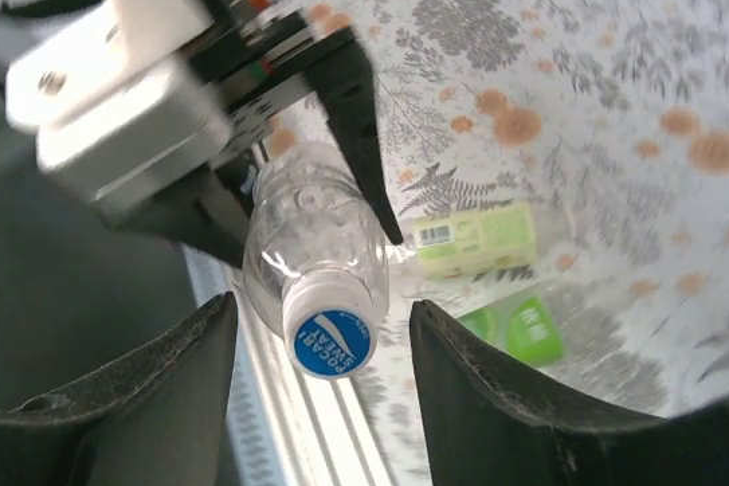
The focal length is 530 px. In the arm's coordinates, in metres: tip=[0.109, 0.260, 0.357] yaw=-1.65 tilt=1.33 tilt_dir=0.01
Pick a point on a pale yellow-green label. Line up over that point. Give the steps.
Pale yellow-green label: pixel (458, 243)
Where the gripper would land: (336, 320)
Error right in the image ≈ 0.018 m
Error up in the image ≈ 0.146 m
Image right, in the arm's axes = (cos(yaw), sin(yaw)) = (cos(-1.65), sin(-1.65)) = (-0.079, -0.997)
Image up, in the arm's axes = (-sin(yaw), cos(yaw)) = (0.997, -0.079)
Move = error right * image right + error up * image up = 0.018 * (-0.079, -0.997) + 0.146 * (0.997, -0.079) = (0.144, -0.029) m
Target = tip + move = (0.109, 0.260) + (0.144, -0.029) = (0.253, 0.231) m
Distance to move = sqrt(0.144^2 + (-0.029)^2) = 0.147 m
Lined up already (within 0.02 m)? 0.147 >= 0.02, so no
